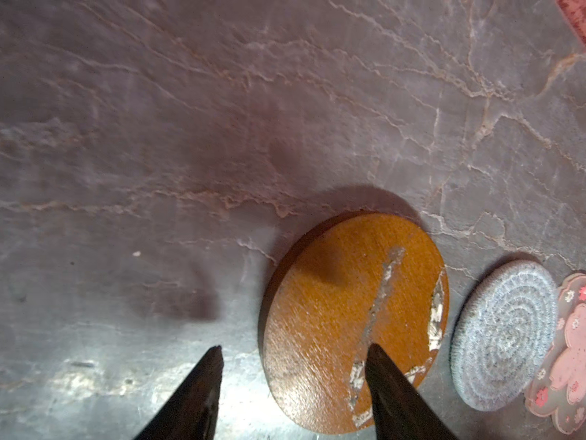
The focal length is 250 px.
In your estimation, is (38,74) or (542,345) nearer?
(38,74)

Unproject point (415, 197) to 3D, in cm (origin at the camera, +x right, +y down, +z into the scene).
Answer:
(6.9, -1.2, 13.8)

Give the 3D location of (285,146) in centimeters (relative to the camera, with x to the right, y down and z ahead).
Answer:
(-0.3, -3.1, 11.0)

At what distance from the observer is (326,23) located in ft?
0.35

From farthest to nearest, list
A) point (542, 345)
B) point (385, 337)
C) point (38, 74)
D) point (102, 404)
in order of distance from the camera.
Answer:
1. point (542, 345)
2. point (385, 337)
3. point (102, 404)
4. point (38, 74)

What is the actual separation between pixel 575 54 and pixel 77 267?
0.31 metres

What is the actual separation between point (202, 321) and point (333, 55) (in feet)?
0.41

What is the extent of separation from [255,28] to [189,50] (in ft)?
0.09

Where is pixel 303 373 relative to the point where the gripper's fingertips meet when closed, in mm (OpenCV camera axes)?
(4, 17, 21)

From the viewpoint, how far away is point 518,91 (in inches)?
6.04

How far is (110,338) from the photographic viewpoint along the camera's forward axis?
97mm

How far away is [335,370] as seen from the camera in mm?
122

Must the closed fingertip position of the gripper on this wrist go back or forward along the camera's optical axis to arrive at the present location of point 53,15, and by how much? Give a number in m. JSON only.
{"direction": "back", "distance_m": 0.017}

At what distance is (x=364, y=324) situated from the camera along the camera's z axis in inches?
4.84

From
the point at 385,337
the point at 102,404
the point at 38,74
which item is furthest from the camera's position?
the point at 385,337

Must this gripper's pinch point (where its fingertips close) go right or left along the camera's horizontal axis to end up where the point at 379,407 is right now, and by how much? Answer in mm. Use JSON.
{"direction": "right", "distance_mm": 29}

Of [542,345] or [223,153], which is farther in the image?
[542,345]

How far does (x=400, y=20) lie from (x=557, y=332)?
0.26 m

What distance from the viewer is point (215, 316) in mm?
110

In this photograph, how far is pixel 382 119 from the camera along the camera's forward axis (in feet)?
0.41

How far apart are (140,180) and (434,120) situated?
0.15m

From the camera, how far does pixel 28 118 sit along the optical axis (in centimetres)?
8.0

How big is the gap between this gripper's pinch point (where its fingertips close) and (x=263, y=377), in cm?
3.8

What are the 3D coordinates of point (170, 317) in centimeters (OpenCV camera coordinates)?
(-5.1, 3.8, 10.4)

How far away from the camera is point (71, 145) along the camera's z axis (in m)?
0.09

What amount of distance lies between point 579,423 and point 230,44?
0.42 meters

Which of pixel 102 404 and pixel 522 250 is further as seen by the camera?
pixel 522 250
